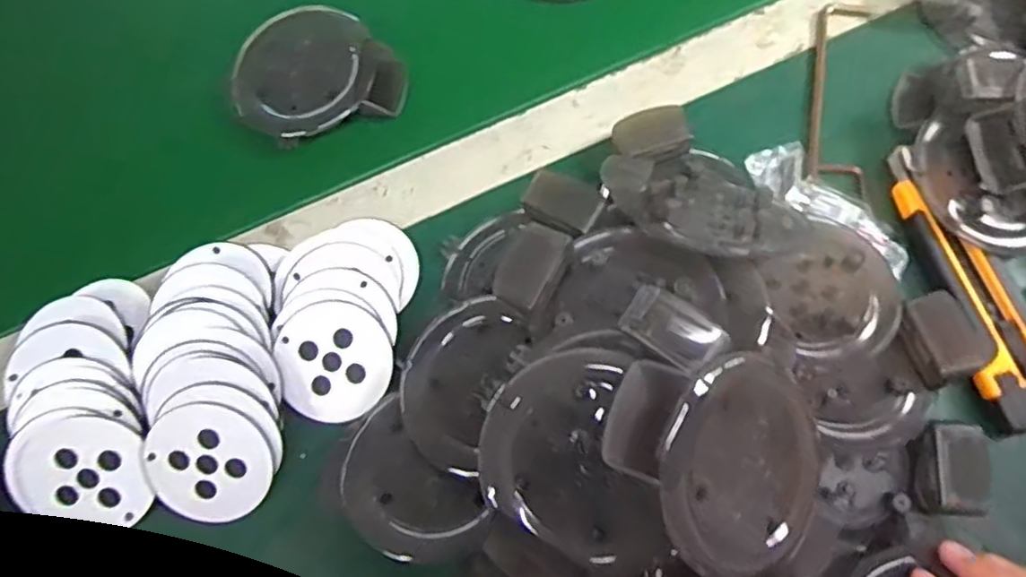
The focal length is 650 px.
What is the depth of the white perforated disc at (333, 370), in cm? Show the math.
Endpoints: (333, 301), (333, 423)
Real span ~ 6.4 cm
Apparent span = 423 - 301 = 122 px
Depth = focal length * real span / apparent span = 650 * 6.4 / 122 = 34.1 cm
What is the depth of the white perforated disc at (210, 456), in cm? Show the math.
Endpoints: (144, 463), (278, 463)
Real span ~ 6.5 cm
Apparent span = 278 - 144 = 134 px
Depth = focal length * real span / apparent span = 650 * 6.5 / 134 = 31.5 cm
